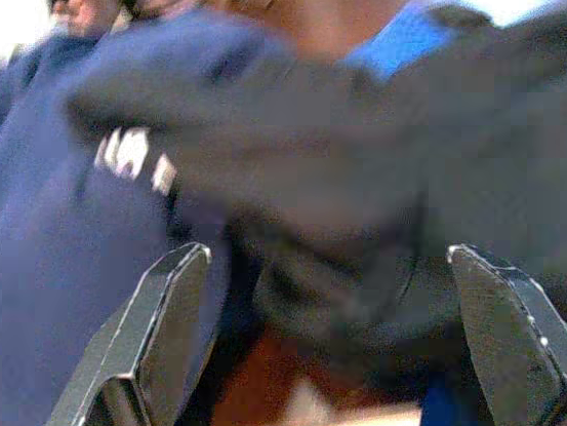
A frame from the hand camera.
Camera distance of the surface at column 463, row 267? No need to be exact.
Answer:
Roughly 4 inches.
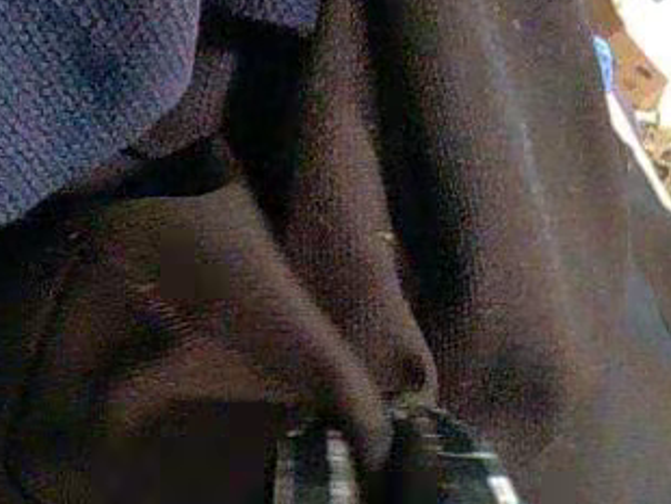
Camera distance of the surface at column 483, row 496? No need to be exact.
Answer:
Roughly 3 inches.
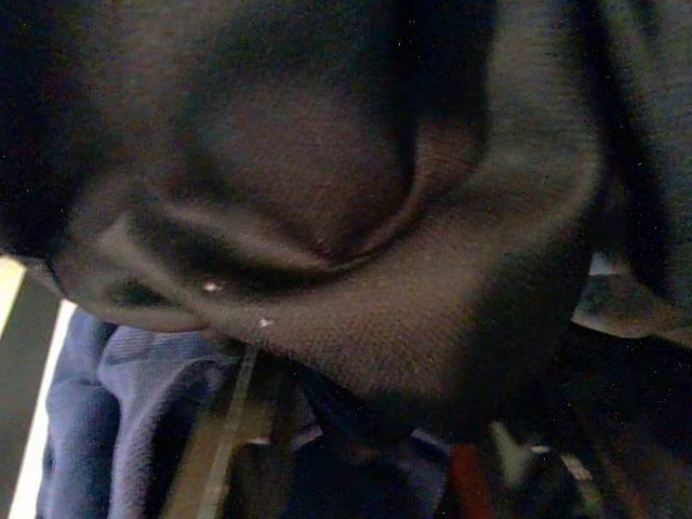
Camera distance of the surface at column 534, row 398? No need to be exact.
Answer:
Roughly 3 inches.
